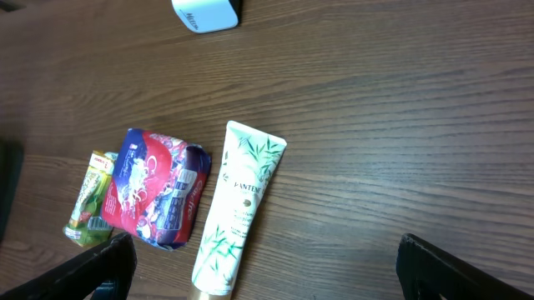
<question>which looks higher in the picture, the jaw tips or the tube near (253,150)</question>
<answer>the tube near (253,150)</answer>
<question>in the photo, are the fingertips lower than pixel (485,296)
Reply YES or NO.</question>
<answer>NO</answer>
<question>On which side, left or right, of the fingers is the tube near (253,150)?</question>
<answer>left</answer>
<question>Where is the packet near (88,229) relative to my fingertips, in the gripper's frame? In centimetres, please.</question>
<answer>left by 25.1 centimetres, down by 19.0 centimetres and forward by 22.4 centimetres</answer>
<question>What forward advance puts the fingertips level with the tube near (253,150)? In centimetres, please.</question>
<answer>20.4 centimetres</answer>
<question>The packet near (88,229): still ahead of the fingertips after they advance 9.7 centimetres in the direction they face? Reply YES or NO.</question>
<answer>YES</answer>
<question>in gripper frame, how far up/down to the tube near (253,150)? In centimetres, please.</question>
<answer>down by 5.7 centimetres</answer>
